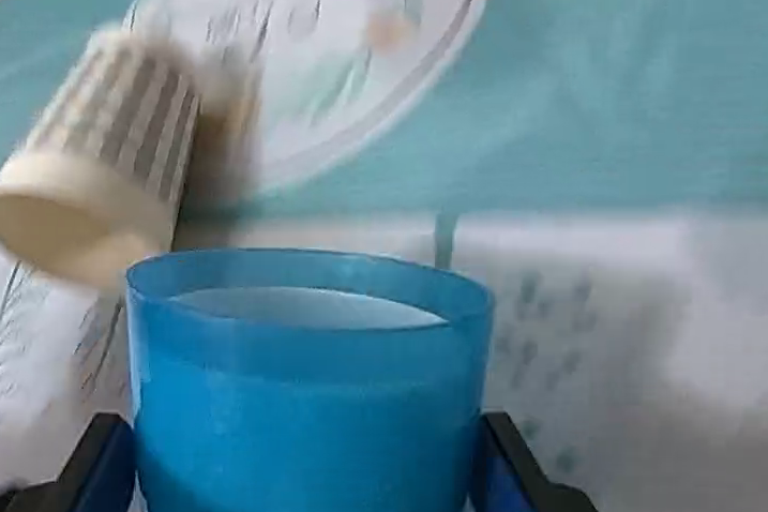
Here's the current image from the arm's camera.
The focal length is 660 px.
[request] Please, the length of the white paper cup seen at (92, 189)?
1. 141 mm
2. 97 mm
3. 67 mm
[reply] 2.
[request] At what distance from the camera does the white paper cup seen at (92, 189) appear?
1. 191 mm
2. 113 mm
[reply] 1.
